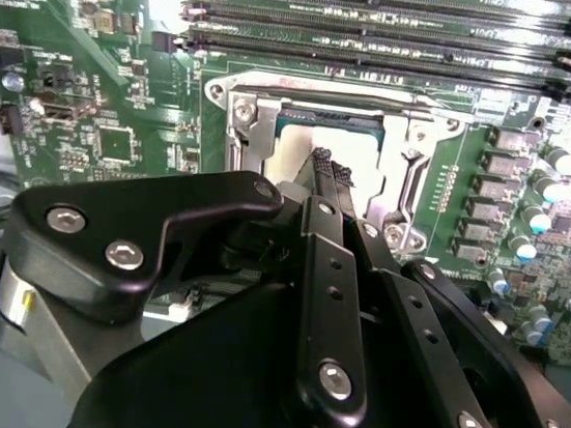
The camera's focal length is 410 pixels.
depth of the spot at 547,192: 16.0cm
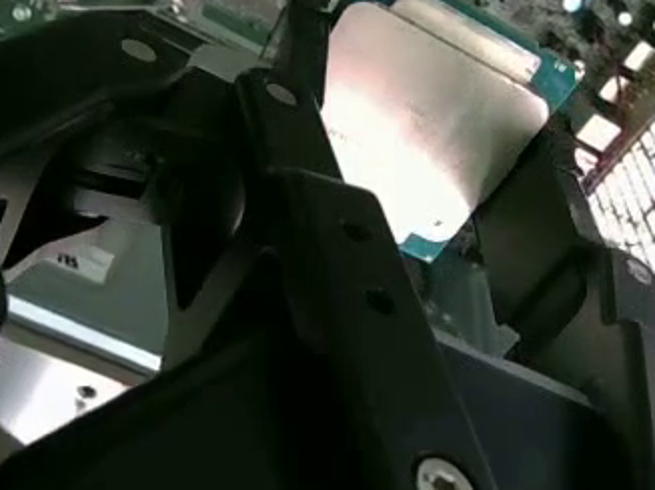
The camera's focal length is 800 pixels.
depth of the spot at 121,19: 10.8cm
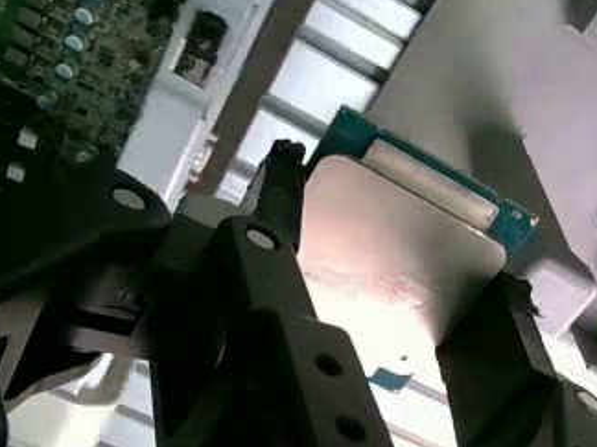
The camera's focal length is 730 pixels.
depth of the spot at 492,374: 13.2cm
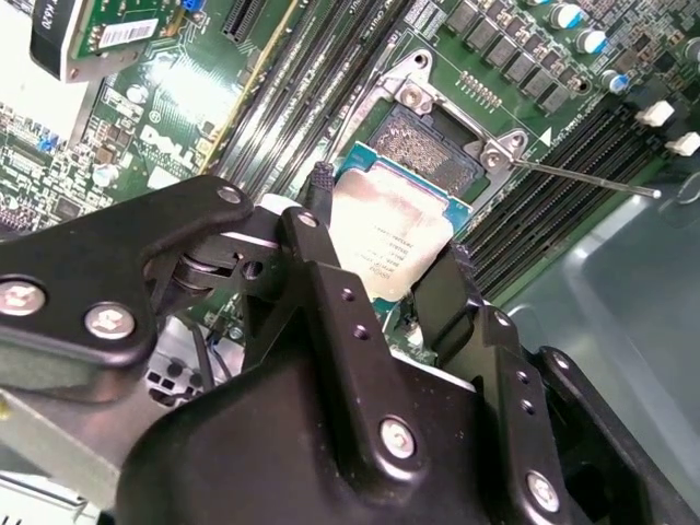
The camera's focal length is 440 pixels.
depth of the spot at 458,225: 15.1cm
